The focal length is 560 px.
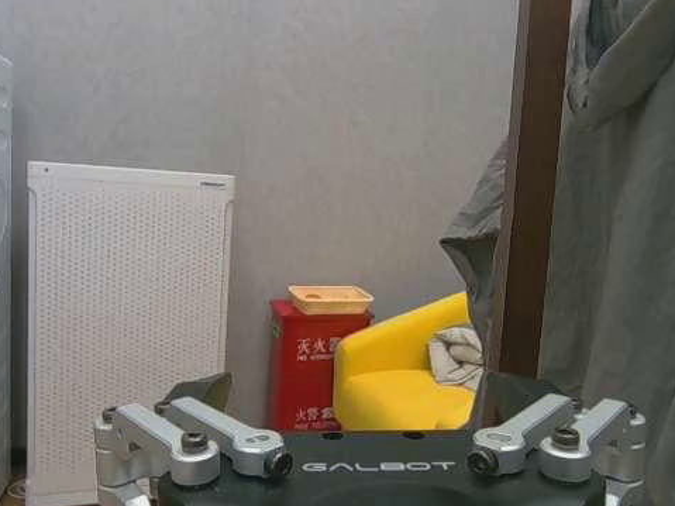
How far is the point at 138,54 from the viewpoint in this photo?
1538 millimetres

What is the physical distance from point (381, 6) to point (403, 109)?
1.064 feet

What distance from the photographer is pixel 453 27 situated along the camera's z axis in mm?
1818

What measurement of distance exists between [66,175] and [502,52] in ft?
4.708

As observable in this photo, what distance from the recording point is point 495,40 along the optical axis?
6.123ft

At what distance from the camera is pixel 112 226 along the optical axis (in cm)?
118.9

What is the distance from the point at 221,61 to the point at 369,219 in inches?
26.20

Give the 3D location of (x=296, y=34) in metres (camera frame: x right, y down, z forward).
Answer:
(-0.124, -0.660, 1.671)

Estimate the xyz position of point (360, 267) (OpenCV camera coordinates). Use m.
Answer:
(0.073, 0.047, 1.829)

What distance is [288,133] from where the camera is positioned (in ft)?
5.588

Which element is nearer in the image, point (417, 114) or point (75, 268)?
point (75, 268)

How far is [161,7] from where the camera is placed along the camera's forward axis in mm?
1537

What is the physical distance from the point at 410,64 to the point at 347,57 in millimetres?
215

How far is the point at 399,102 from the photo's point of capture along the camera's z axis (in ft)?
5.915

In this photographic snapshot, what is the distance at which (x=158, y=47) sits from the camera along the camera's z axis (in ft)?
5.088

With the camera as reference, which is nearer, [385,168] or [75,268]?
[75,268]

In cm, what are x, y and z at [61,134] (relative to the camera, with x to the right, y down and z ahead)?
(-75.6, -32.4, 150.2)

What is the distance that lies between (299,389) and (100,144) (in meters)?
0.872

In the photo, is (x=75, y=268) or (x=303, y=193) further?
(x=303, y=193)

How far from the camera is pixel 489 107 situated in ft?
6.212
